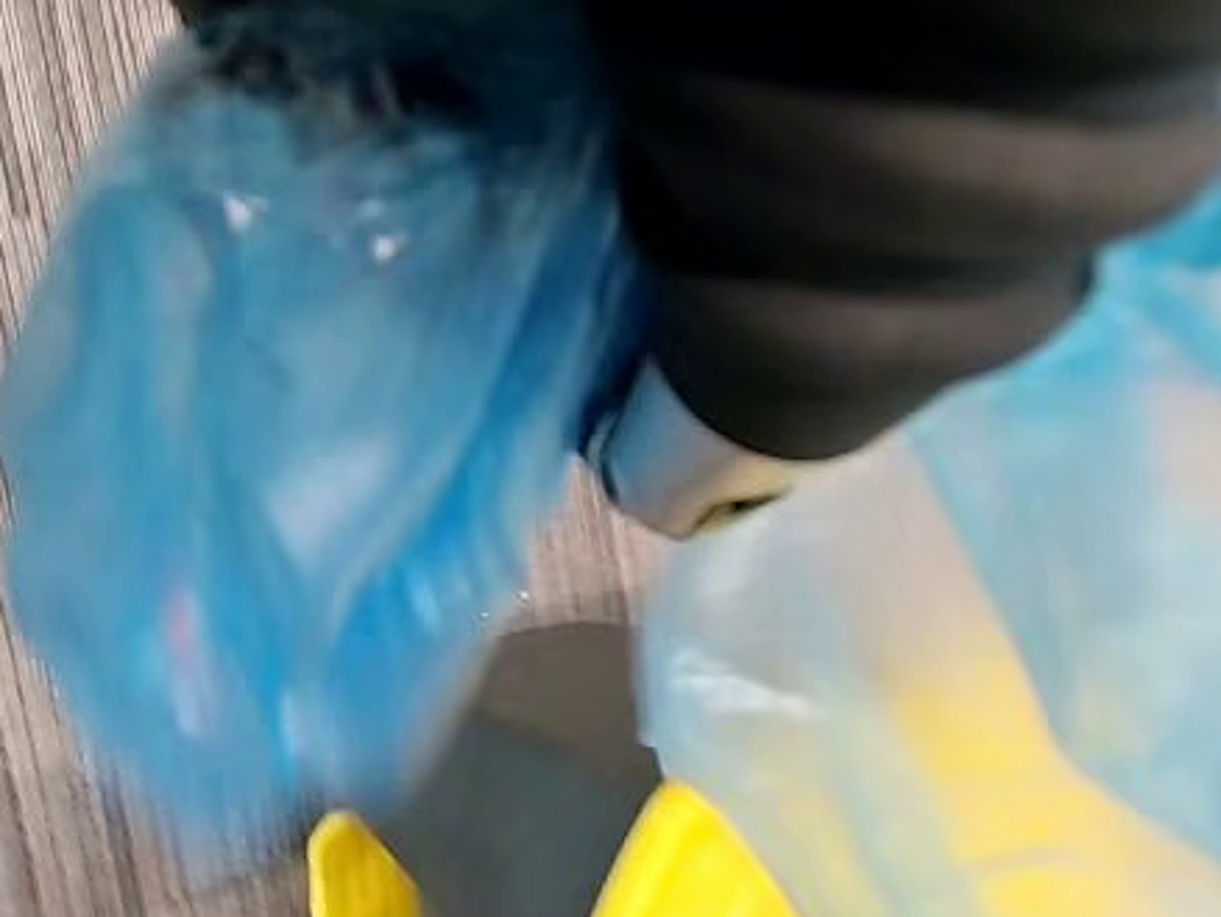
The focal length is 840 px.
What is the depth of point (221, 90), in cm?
7.6
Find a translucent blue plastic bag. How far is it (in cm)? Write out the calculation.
Location: (285, 285)
Endpoints: (48, 263), (557, 497)
Apparent size = √((557 - 48)² + (497 - 263)²) = 560 px
Physical size ≈ 5.8 cm
Distance = focal length × physical size / apparent size = 840 × 5.8 / 560 = 8.7 cm
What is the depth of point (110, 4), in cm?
58.1
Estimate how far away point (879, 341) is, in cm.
6.3
